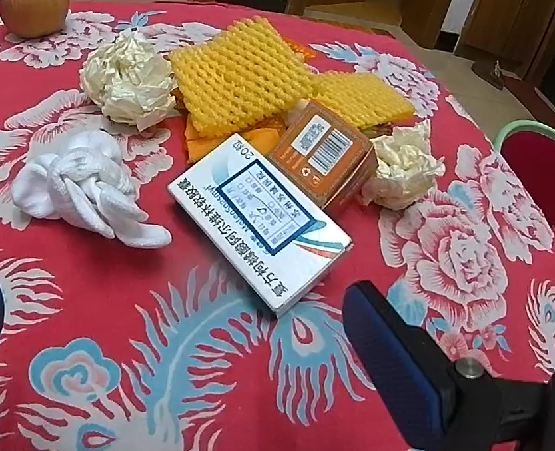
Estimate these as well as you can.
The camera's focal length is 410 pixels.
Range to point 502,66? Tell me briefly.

2364 mm or so.

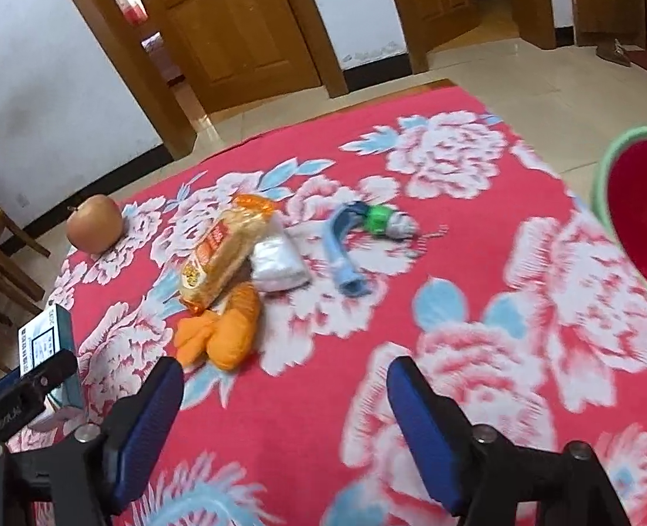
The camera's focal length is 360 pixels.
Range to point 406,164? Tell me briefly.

302 mm or so.

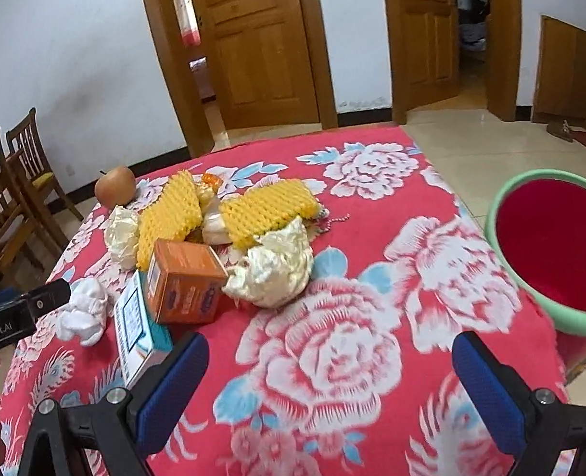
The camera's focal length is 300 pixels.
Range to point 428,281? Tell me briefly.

203 mm or so.

